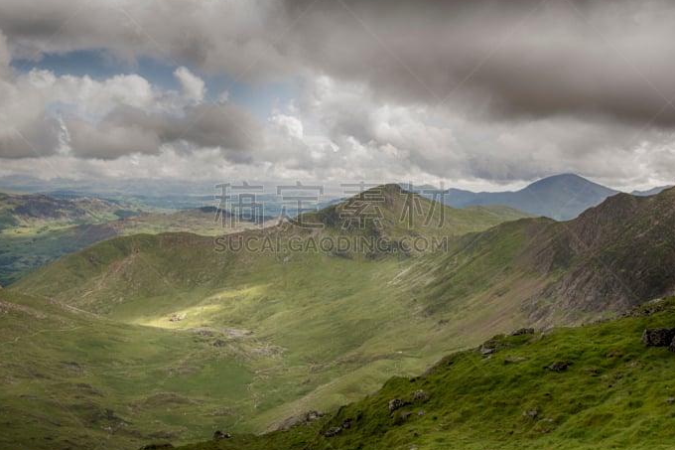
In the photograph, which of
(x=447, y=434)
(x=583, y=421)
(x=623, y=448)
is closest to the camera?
(x=623, y=448)

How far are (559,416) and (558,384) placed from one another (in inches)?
393

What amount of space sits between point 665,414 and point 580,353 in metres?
30.6

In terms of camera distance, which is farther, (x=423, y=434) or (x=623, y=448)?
(x=423, y=434)

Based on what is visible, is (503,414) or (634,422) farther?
(503,414)

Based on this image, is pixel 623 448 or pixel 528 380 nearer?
pixel 623 448

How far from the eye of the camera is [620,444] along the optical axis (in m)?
46.9

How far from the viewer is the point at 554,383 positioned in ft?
229

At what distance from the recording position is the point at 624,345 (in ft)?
239

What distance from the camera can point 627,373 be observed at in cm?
6371

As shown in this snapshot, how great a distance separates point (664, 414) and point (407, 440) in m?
38.9

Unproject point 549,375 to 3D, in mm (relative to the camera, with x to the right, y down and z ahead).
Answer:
(37275, 26243, 73764)

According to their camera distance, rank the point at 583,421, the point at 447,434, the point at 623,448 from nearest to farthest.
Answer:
the point at 623,448 < the point at 583,421 < the point at 447,434

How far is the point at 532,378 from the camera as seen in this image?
74615mm

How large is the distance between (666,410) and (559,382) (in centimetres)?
2069

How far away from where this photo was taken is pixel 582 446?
49843 millimetres

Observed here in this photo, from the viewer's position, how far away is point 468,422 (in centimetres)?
7139

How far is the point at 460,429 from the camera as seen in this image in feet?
229

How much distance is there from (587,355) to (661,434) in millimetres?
32126

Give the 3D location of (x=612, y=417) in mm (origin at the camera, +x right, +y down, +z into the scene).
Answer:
(35053, 24419, 53602)

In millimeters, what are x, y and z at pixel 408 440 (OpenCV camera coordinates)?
(12479, 37621, 73295)

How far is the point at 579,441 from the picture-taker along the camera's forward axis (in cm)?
5202

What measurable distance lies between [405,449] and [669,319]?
55.5m
